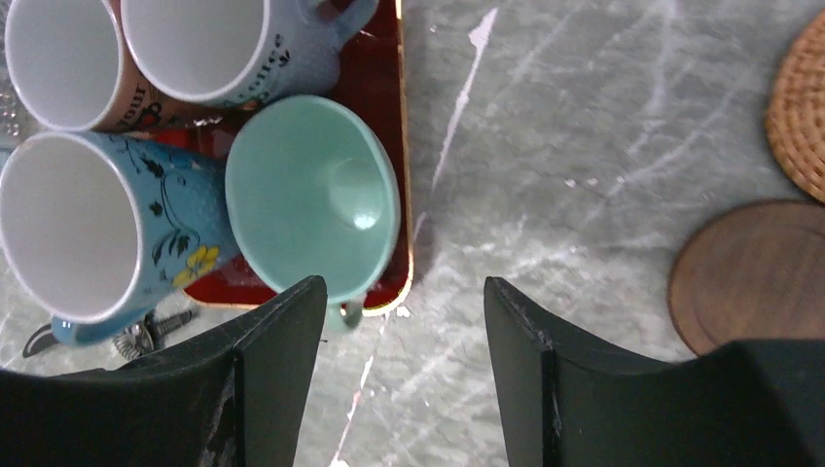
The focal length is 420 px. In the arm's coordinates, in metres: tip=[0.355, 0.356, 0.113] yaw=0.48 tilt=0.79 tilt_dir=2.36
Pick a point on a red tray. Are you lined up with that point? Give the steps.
Red tray: at (368, 91)
Spot straight below the gripper: (461, 243)
Offset right in the image ≈ -0.053 m
Offset up in the image ≈ 0.086 m
Image right, in the arm's axes = (cos(yaw), sin(yaw)) = (cos(0.48), sin(0.48)) = (0.887, 0.462)
Image up, in the arm's axes = (-sin(yaw), cos(yaw)) = (-0.462, 0.887)
Move = offset right × image right + offset up × image up = -0.053 × (0.887, 0.462) + 0.086 × (-0.462, 0.887) = (-0.087, 0.052) m
New position = tip + move = (0.355, 0.356) + (-0.087, 0.052) = (0.268, 0.408) m
Distance to move = √((-0.087)² + 0.052²) = 0.101 m
Lined up (within 0.02 m)? 0.101 ≥ 0.02, so no
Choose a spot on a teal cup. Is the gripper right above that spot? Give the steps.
Teal cup: at (313, 199)
Spot straight below the gripper: (461, 243)
Offset right in the image ≈ -0.081 m
Offset up in the image ≈ 0.025 m
Image right, in the arm's axes = (cos(yaw), sin(yaw)) = (cos(0.48), sin(0.48)) = (0.887, 0.462)
Image up, in the arm's axes = (-sin(yaw), cos(yaw)) = (-0.462, 0.887)
Move = offset right × image right + offset up × image up = -0.081 × (0.887, 0.462) + 0.025 × (-0.462, 0.887) = (-0.083, -0.015) m
New position = tip + move = (0.355, 0.356) + (-0.083, -0.015) = (0.272, 0.341) m
Distance to move = √((-0.083)² + (-0.015)²) = 0.084 m
Lined up (within 0.02 m)? 0.084 ≥ 0.02, so no
